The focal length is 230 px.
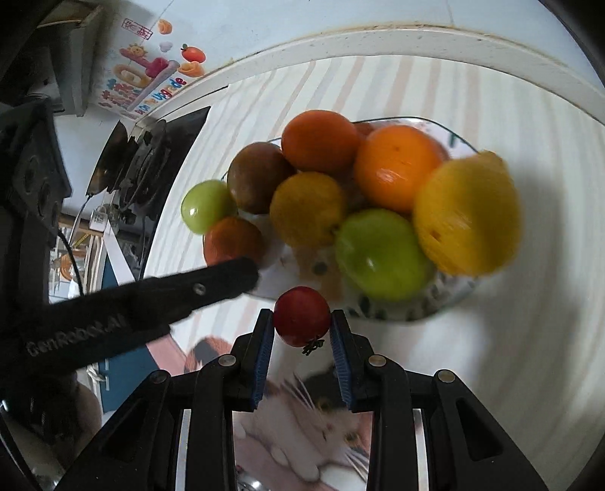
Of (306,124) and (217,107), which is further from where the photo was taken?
(217,107)

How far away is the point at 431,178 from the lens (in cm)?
9.8

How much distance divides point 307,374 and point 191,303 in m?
0.137

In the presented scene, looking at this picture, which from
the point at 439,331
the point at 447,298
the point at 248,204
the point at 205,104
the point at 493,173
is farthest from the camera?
the point at 205,104

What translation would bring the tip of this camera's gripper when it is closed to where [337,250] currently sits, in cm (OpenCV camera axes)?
(2.1, -4.0, 1.3)

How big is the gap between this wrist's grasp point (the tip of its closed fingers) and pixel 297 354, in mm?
85

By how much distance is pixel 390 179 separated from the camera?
0.128 metres

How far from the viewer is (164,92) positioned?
47.3 cm

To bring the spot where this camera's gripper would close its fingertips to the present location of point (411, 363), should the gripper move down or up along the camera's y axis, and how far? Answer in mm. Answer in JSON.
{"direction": "down", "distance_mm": 43}

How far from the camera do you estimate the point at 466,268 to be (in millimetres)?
90

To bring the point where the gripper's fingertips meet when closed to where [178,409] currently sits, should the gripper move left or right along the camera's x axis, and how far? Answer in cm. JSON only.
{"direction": "left", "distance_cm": 4.1}

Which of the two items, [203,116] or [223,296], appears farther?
[203,116]

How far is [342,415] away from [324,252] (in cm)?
14.2

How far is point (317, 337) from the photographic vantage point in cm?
11.6

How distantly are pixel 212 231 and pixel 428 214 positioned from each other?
166 mm

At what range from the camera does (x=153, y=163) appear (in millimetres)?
399

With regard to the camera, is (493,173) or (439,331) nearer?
(493,173)

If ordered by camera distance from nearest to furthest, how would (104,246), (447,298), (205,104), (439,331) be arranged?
(447,298)
(439,331)
(205,104)
(104,246)

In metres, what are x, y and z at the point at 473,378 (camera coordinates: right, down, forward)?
(0.126, 0.089, 0.118)

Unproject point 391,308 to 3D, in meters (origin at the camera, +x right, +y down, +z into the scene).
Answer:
(0.058, 0.033, 0.140)

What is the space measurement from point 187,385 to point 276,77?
408mm

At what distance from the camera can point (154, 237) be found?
1.305 feet

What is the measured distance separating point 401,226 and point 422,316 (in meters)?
0.056

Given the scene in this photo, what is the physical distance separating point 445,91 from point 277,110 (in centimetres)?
21.7

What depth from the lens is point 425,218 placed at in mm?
98

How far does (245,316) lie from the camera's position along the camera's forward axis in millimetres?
236

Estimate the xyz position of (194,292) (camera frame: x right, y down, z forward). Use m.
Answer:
(-0.047, 0.016, 0.094)
